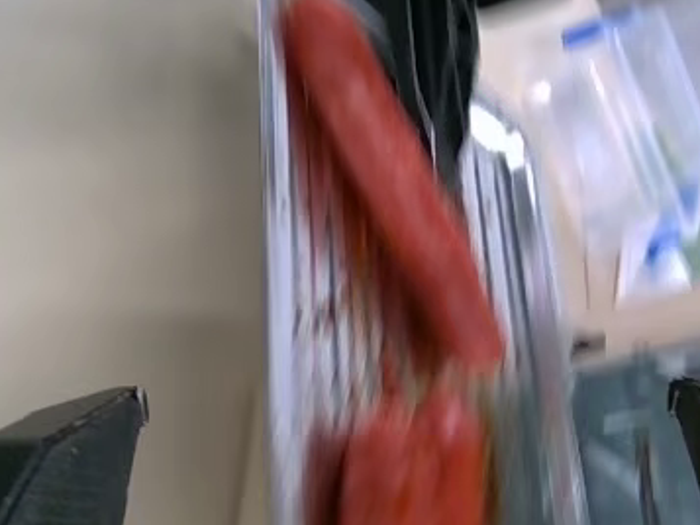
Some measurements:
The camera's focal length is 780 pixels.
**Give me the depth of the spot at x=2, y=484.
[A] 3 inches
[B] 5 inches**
A

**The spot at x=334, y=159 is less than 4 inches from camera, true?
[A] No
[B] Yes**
A

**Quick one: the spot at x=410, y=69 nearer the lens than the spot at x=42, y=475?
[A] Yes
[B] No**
B

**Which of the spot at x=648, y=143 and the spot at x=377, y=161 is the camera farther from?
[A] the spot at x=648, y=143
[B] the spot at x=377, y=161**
A

